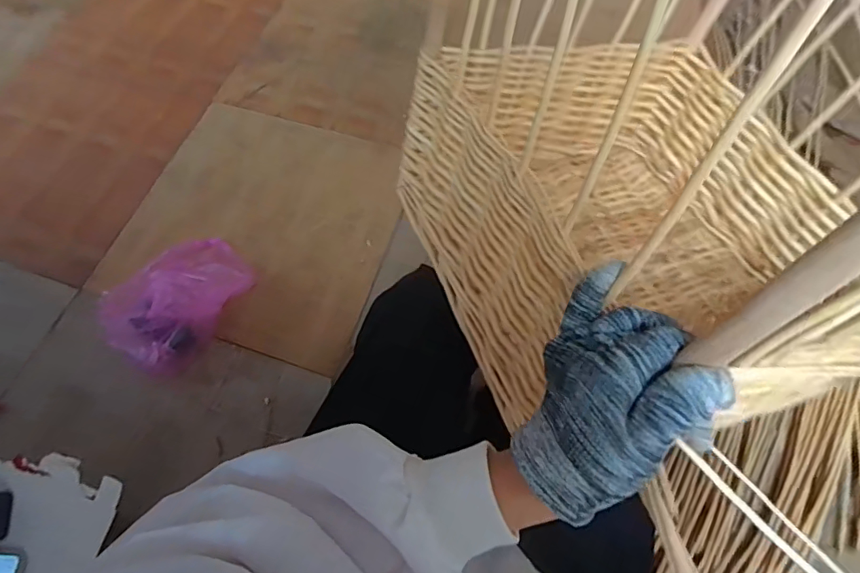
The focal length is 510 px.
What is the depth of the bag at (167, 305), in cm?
103.4
